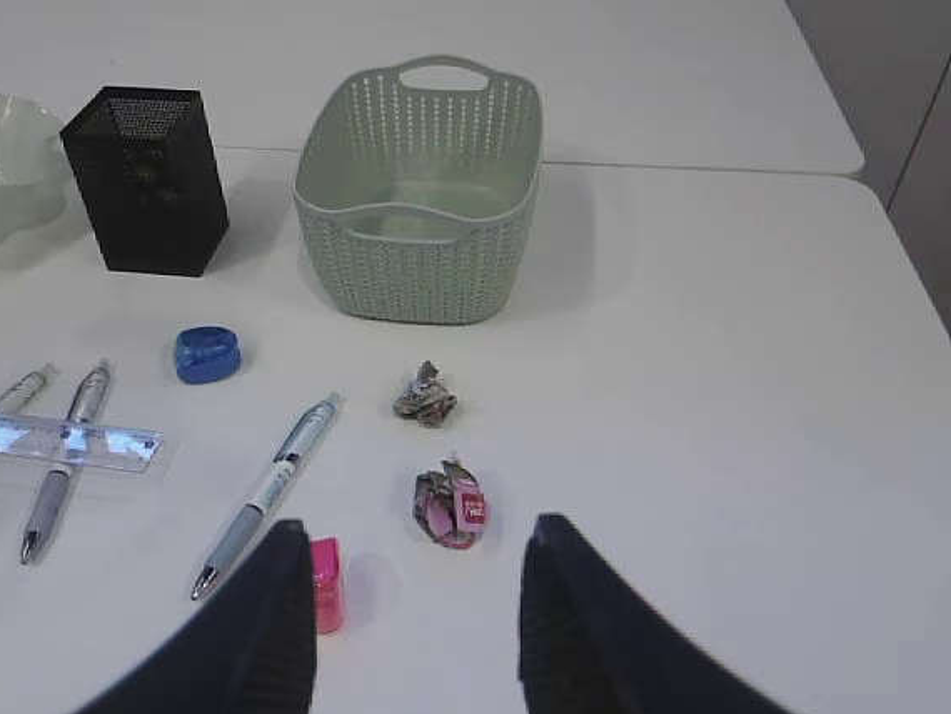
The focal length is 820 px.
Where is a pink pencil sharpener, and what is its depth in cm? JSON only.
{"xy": [326, 549], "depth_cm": 38.3}
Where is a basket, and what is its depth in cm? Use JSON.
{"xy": [414, 184], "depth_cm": 67.9}
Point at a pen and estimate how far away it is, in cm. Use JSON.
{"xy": [314, 421], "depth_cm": 47.9}
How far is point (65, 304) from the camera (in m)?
0.578
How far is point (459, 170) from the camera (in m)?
0.671
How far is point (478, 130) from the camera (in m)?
0.649
